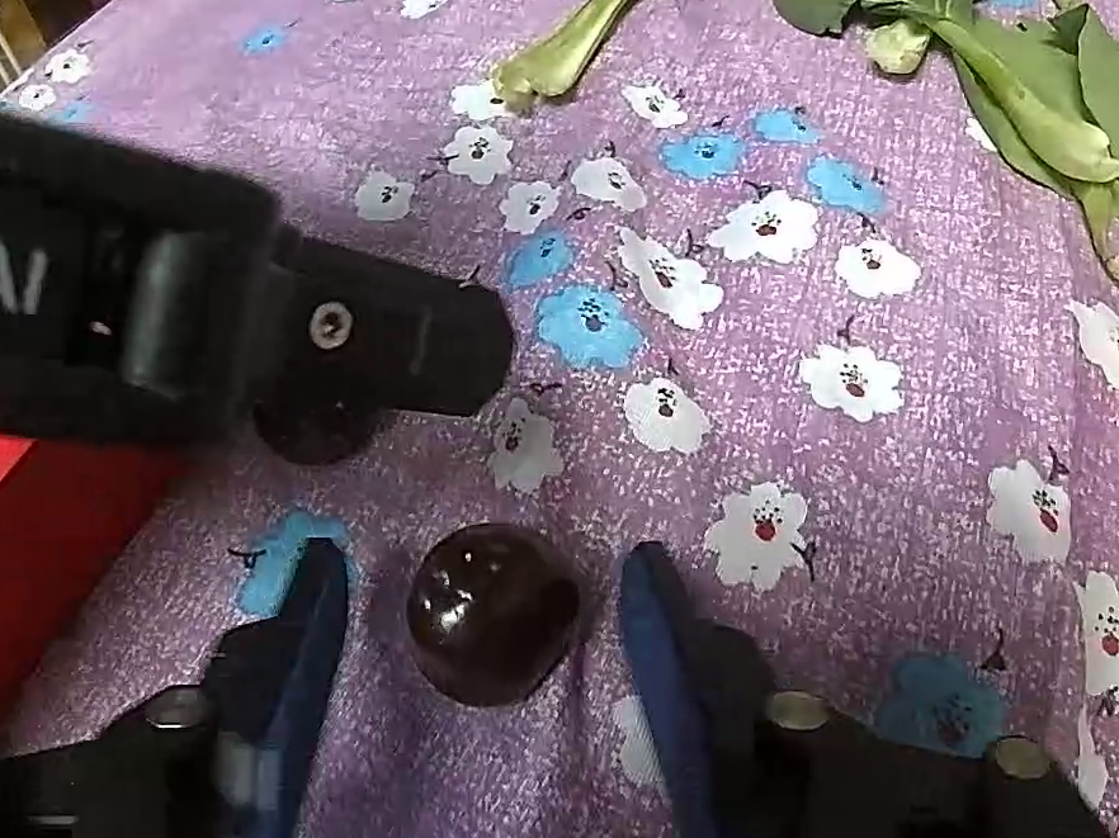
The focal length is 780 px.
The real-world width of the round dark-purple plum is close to 26 mm.
